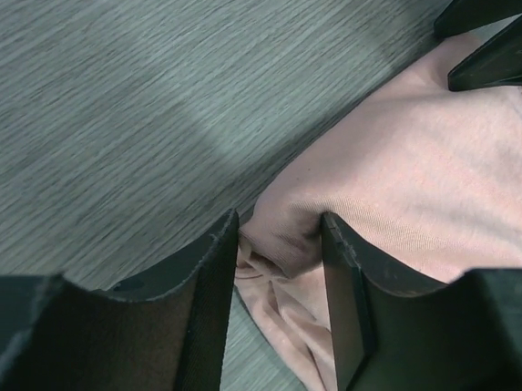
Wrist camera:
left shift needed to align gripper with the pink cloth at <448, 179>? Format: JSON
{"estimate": false}
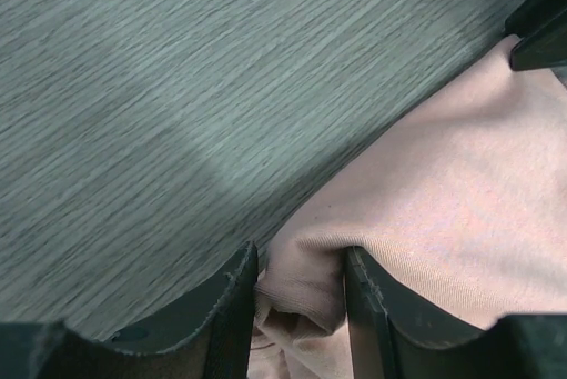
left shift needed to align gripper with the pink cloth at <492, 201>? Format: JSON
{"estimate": false}
